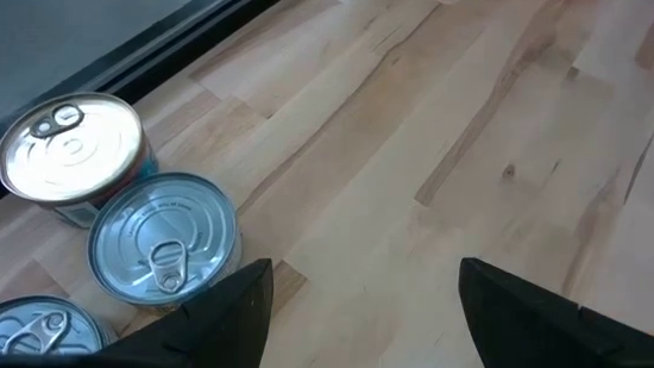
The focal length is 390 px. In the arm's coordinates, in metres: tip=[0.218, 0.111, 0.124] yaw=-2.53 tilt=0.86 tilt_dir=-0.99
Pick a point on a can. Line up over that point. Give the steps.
Can: pixel (75, 151)
Going straight down, the gripper lands at: (342, 350)
Gap right in the image ≈ -0.170 m
Gap up in the image ≈ 0.109 m
Image right, in the arm's axes = (cos(yaw), sin(yaw)) = (cos(-2.53), sin(-2.53)) = (-0.819, -0.574)
Image up, in the arm's axes = (-sin(yaw), cos(yaw)) = (0.574, -0.819)
Move = gap right * image right + gap up * image up = -0.170 * (-0.819, -0.574) + 0.109 * (0.574, -0.819) = (0.202, 0.008) m
New position = tip + move = (0.218, 0.111) + (0.202, 0.008) = (0.420, 0.119) m
Length of the move = sqrt(0.202^2 + 0.008^2) = 0.202 m
Lined up to begin with (within 0.02 m)? 0.202 >= 0.02, so no
